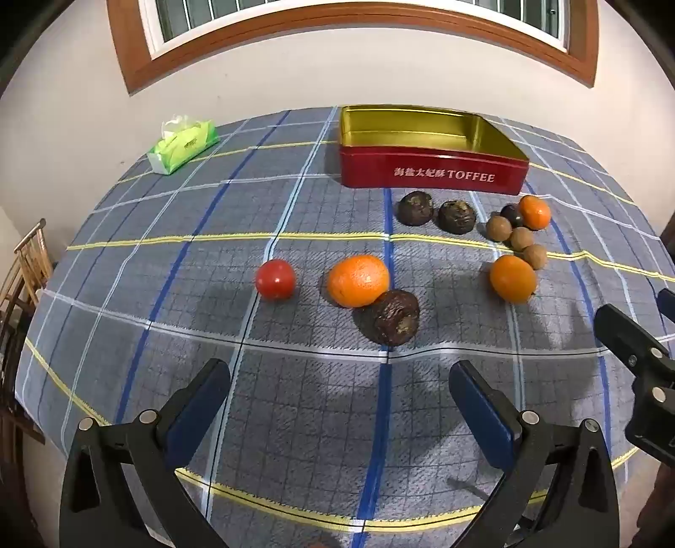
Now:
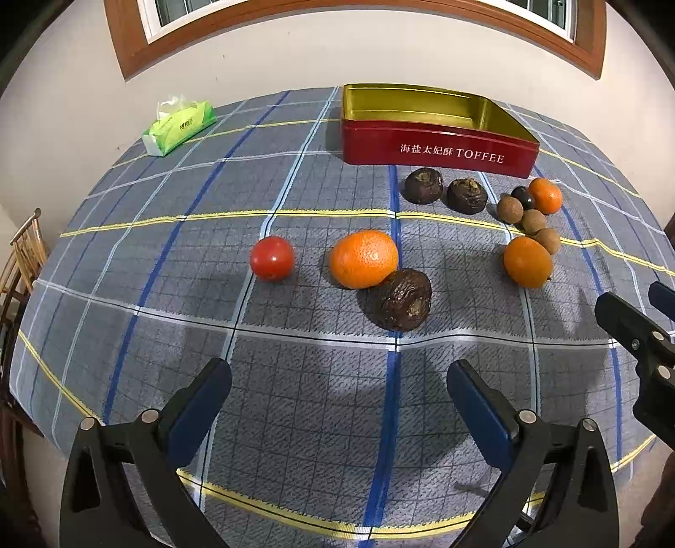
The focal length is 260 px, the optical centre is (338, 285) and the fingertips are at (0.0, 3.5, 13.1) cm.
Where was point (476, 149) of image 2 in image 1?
[467, 169]
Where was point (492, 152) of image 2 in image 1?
[483, 172]
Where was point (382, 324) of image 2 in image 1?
[375, 339]
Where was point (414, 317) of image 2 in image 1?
[403, 332]
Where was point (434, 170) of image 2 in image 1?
[425, 194]
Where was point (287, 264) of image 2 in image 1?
[289, 285]
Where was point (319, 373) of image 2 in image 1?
[319, 383]
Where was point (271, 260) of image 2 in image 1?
[274, 282]
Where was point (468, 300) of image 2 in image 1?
[454, 316]
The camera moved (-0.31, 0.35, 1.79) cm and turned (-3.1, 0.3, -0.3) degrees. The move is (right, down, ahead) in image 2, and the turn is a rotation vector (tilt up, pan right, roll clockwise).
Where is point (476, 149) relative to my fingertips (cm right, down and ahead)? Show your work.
Same point in image 1: (467, 169)
Lens distortion: too large to triangulate
Estimated depth ≈ 21.8 cm
Right of the camera ≈ 14.5 cm
Down from the camera ≈ -14.4 cm
Offset = (right, down, depth) - fingertips = (14.5, -14.4, 21.8) - (0.0, 3.5, 13.1) = (14.5, -17.9, 8.7) cm
Would closing now pinch that exact spot? no
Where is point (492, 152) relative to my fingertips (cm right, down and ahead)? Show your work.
Same point in image 1: (483, 172)
Lens distortion: too large to triangulate
Estimated depth ≈ 21.7 cm
Right of the camera ≈ 16.6 cm
Down from the camera ≈ -14.3 cm
Offset = (right, down, depth) - fingertips = (16.6, -14.3, 21.7) - (0.0, 3.5, 13.1) = (16.6, -17.8, 8.6) cm
Would closing now pinch that exact spot? no
